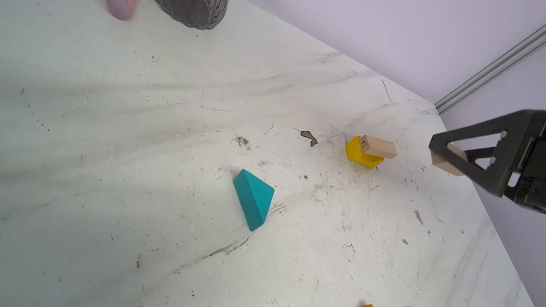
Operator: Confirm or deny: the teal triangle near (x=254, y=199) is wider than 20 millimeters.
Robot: yes
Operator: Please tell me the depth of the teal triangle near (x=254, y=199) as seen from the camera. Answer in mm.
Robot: 253 millimeters
